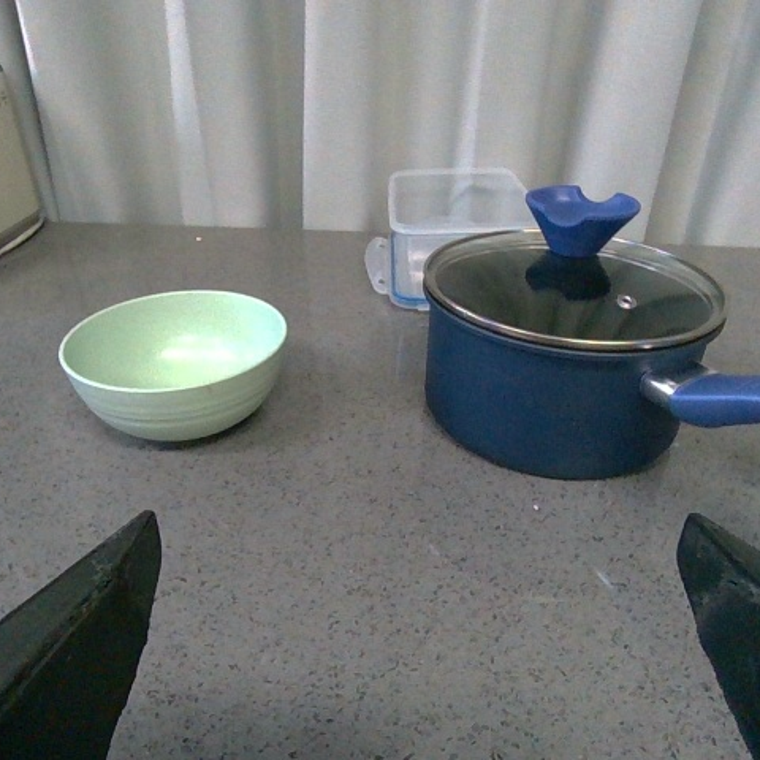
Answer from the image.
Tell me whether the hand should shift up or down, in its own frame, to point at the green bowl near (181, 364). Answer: Down.
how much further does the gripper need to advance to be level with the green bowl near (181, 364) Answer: Around 30.4 cm.
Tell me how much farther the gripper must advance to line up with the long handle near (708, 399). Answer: Around 16.2 cm.
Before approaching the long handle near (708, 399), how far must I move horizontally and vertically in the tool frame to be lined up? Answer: Right 14.7 cm and down 7.3 cm.
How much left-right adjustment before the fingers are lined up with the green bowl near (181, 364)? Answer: Left 12.8 cm.
